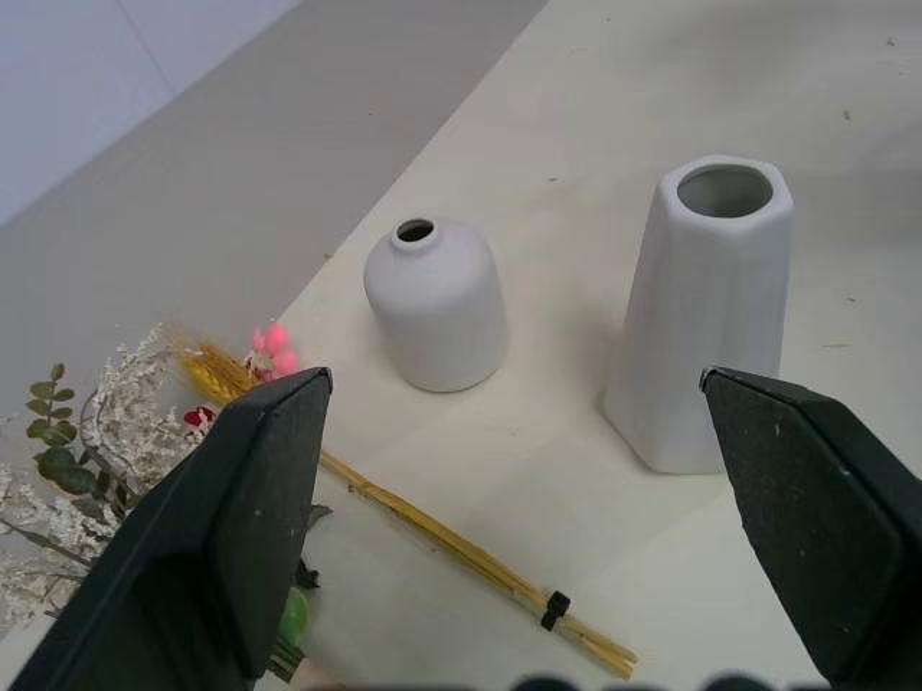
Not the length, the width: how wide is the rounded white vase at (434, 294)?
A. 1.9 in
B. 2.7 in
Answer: B.
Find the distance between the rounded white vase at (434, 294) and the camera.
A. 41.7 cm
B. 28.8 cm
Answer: B.
